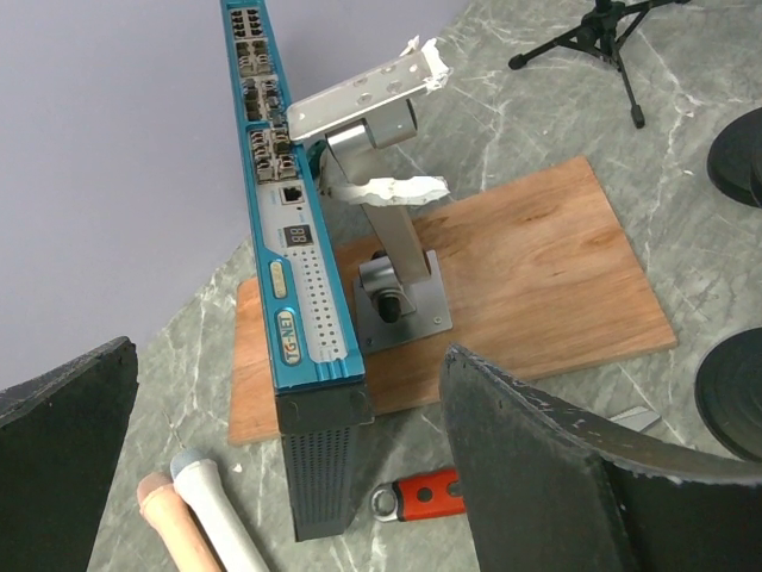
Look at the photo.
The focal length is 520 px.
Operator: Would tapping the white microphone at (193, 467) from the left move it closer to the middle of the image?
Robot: Yes
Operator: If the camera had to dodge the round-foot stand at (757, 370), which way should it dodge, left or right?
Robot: Left
